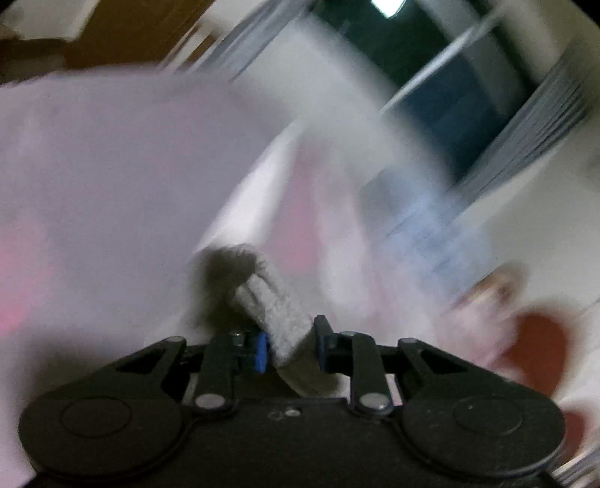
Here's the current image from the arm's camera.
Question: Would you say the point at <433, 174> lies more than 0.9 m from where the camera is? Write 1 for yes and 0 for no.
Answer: 1

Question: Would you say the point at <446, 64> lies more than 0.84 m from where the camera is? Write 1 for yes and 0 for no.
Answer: 1

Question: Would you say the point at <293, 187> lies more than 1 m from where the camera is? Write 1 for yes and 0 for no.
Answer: 0

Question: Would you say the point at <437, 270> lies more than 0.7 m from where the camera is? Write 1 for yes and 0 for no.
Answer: 1

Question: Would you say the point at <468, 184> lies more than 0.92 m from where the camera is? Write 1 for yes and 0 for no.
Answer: 1

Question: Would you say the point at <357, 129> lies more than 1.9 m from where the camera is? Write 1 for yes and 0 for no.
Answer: 0

